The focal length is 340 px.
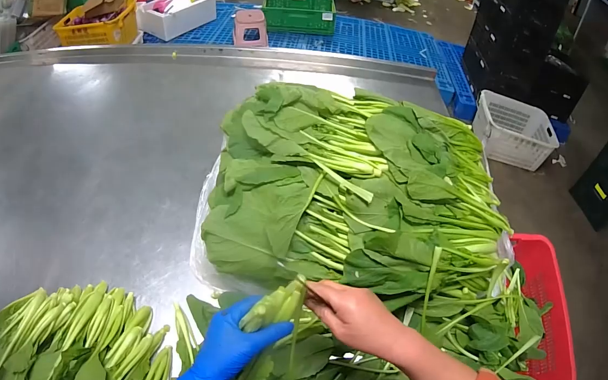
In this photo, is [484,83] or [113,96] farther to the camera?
[484,83]

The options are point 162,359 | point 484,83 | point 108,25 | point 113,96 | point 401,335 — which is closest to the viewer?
point 401,335

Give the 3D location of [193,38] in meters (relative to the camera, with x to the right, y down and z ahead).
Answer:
(-0.903, -1.228, 2.429)

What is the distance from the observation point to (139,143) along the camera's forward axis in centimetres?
81.4

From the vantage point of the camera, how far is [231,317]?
347 mm

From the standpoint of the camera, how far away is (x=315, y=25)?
2.481 m

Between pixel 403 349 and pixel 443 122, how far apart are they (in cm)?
50.7

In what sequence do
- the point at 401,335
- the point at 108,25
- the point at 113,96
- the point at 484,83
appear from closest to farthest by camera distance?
the point at 401,335
the point at 113,96
the point at 108,25
the point at 484,83

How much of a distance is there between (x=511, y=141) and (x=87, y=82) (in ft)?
7.736

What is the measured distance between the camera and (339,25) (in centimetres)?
265.5

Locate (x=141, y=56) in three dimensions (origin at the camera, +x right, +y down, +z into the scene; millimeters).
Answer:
(-609, -493, 1075)

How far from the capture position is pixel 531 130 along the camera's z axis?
213.4cm

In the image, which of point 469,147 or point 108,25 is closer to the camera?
point 469,147

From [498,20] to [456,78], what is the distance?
26.23 inches

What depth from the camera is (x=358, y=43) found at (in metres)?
2.533

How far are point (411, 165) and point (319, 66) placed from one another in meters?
0.642

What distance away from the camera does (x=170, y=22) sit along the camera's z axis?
2.232 meters

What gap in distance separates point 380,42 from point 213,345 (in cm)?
282.1

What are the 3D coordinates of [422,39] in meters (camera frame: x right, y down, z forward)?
(1.136, -1.375, 2.770)

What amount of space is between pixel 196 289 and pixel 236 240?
0.518ft

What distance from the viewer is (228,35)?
249.9 centimetres

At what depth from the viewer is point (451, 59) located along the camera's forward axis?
8.493 ft
